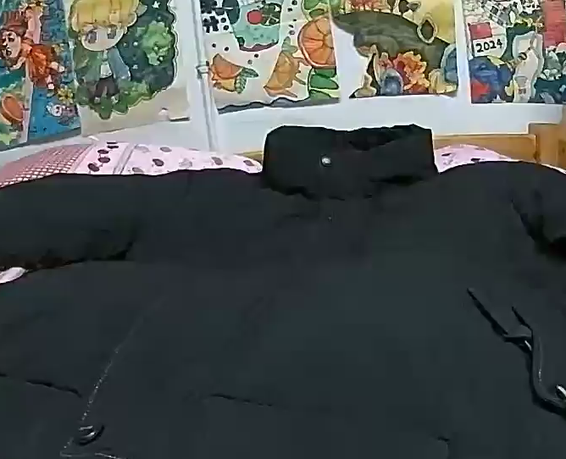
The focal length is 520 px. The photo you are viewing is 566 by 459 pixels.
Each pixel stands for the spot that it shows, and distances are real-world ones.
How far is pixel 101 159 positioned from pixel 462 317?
2.124ft

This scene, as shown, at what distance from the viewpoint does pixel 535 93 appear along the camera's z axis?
3.403 feet

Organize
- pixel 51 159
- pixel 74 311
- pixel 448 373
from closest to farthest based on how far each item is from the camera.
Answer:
pixel 448 373 → pixel 74 311 → pixel 51 159

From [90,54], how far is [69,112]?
0.455 ft

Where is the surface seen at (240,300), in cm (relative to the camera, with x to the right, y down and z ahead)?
(-2.2, 3.6, 26.4)

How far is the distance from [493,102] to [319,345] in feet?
3.24

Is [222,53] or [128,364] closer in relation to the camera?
[128,364]

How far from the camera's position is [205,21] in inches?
40.74

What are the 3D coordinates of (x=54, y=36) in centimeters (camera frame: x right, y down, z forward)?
(-51.1, -45.3, 105.2)

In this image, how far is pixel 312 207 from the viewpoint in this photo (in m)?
0.68

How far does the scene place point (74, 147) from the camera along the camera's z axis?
0.80 meters

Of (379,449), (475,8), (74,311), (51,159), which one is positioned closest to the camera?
(379,449)

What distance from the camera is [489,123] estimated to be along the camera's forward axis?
1.06 meters

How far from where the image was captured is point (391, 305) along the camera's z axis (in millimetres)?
247

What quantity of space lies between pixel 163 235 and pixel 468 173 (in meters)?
0.38

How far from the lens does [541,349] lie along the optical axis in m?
0.24

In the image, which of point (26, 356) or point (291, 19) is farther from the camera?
point (291, 19)

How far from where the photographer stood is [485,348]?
0.756 feet

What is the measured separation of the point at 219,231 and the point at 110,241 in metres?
0.13

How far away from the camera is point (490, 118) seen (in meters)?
1.06

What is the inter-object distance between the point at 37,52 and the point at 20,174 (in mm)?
531

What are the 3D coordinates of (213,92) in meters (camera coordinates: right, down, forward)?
(-0.146, -0.292, 1.080)

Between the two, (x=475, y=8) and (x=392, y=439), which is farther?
(x=475, y=8)
